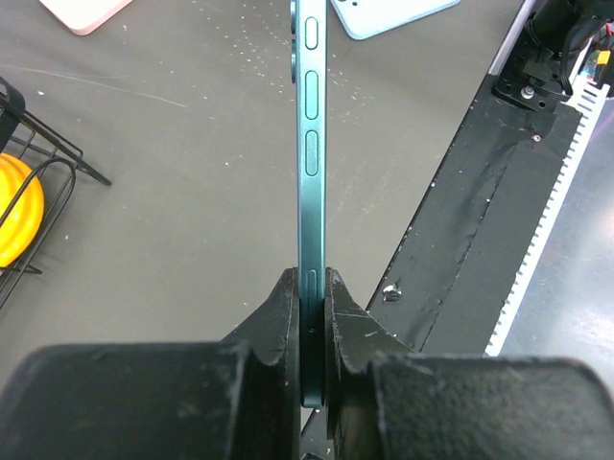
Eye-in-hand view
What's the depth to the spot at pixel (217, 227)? 368 millimeters.
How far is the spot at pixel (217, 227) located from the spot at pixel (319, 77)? 292 millimeters.
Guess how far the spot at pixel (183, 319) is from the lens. 348 millimeters.
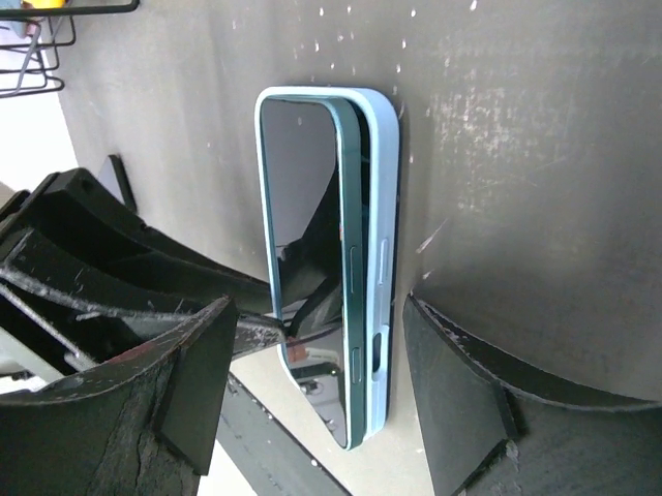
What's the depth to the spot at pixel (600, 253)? 96 millimeters.
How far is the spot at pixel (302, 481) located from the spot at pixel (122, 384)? 247 millimeters.
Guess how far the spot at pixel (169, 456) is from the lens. 86 millimeters.
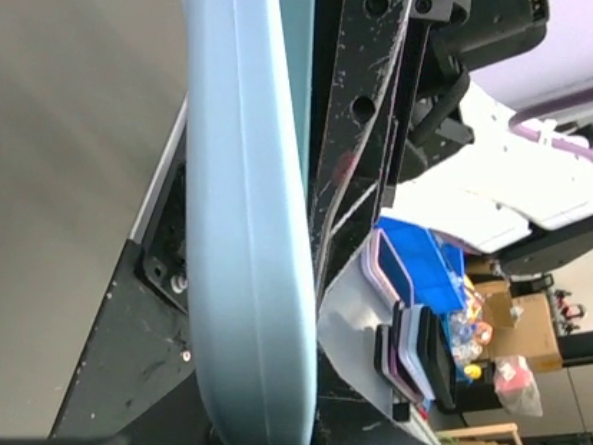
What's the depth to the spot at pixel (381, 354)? 750 millimeters.
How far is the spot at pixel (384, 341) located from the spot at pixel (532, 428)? 4261 millimeters.
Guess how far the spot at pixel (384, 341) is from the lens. 759 millimeters.
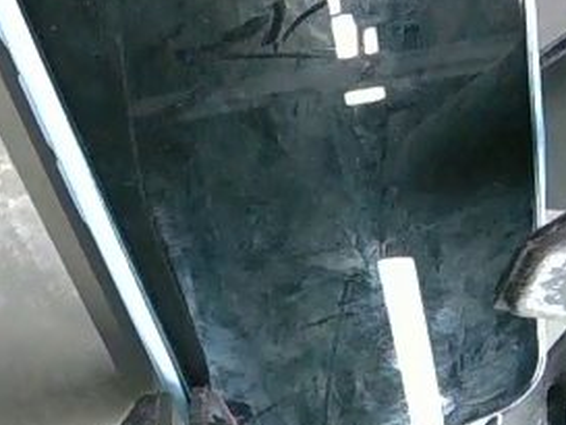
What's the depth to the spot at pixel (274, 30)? 134 millimeters.
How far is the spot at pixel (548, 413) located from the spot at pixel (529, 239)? 188 millimeters.
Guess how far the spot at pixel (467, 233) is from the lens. 165 millimeters.
